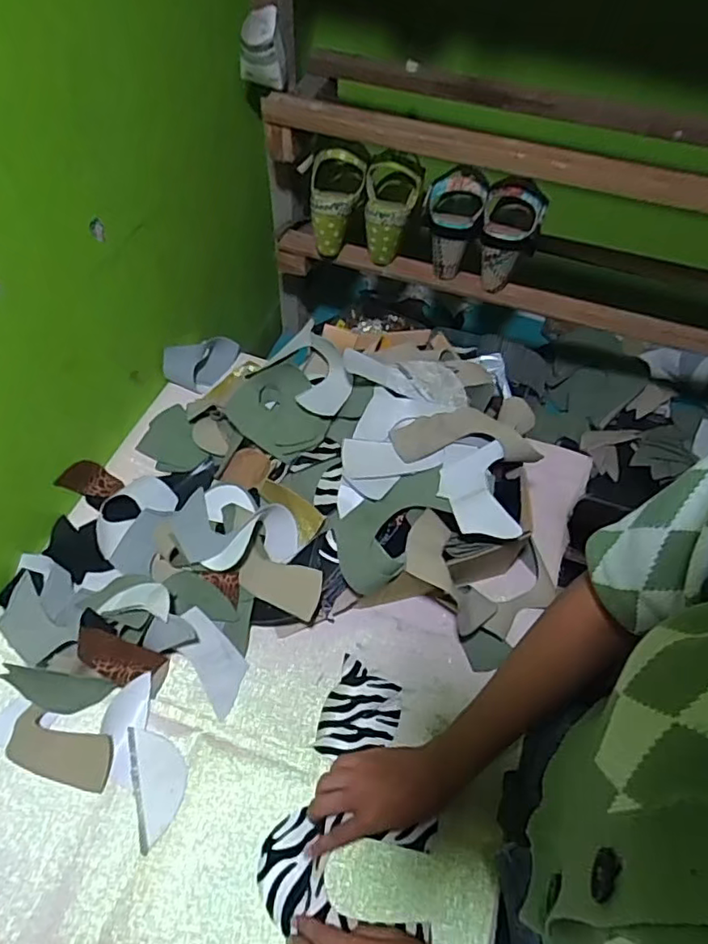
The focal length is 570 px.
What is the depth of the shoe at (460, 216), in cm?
80.7
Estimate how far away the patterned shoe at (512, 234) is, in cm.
80.3
